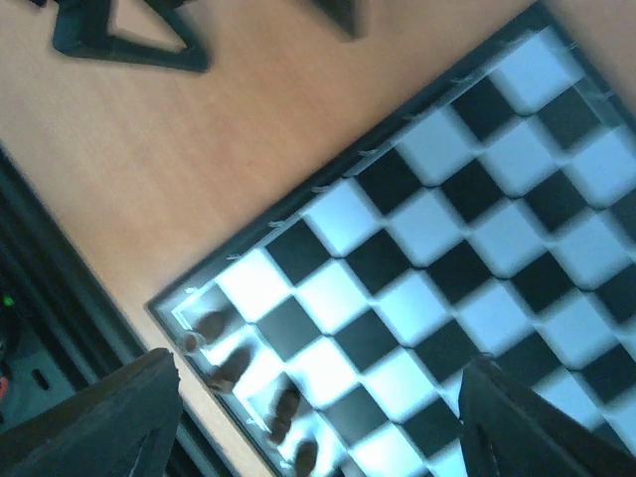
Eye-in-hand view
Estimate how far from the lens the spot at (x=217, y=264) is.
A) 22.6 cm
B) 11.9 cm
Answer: A
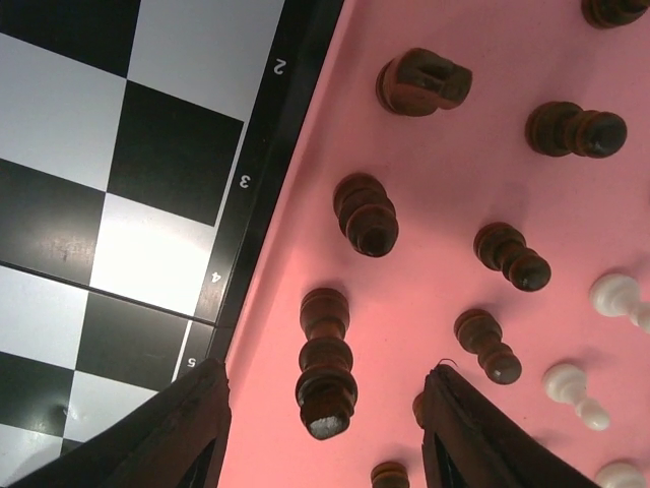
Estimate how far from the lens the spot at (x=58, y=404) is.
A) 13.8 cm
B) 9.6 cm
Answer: A
